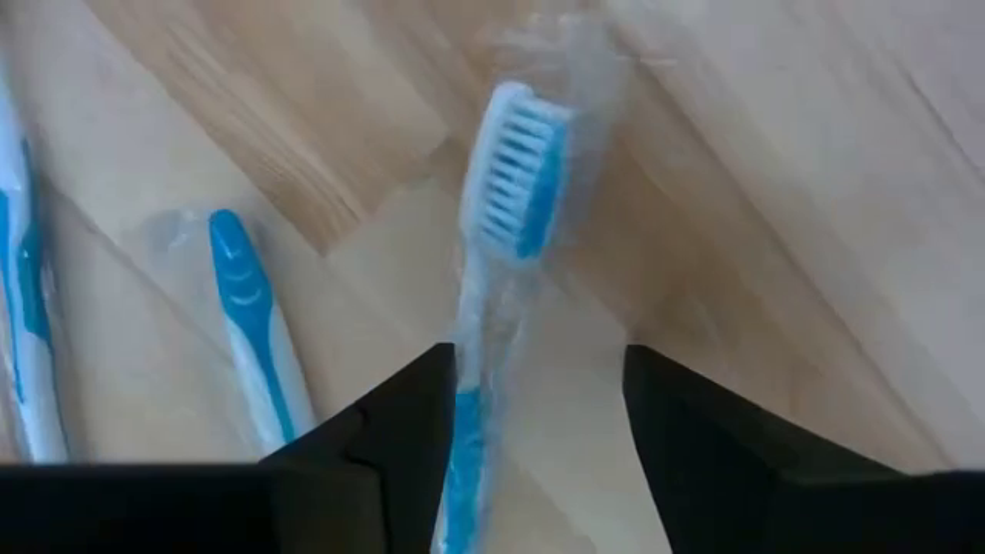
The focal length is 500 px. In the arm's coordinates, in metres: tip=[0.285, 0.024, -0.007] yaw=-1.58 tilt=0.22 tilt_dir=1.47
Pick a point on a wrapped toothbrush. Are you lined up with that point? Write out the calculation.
Wrapped toothbrush: pixel (500, 231)
Spot straight below the gripper: (543, 355)
Offset right in the image ≈ -0.008 m
Offset up in the image ≈ 0.029 m
Image right, in the arm's axes = (cos(yaw), sin(yaw)) = (cos(-1.58), sin(-1.58)) = (-0.009, -1.000)
Image up, in the arm's axes = (-sin(yaw), cos(yaw)) = (1.000, -0.009)
Move = offset right · image right + offset up · image up = -0.008 · (-0.009, -1.000) + 0.029 · (1.000, -0.009) = (0.029, 0.008) m
Goal = tip + move = (0.285, 0.024) + (0.029, 0.008) = (0.314, 0.032) m
Distance to move = √(0.029² + 0.008²) = 0.030 m
Lined up (within 0.02 m)? 0.030 ≥ 0.02, so no
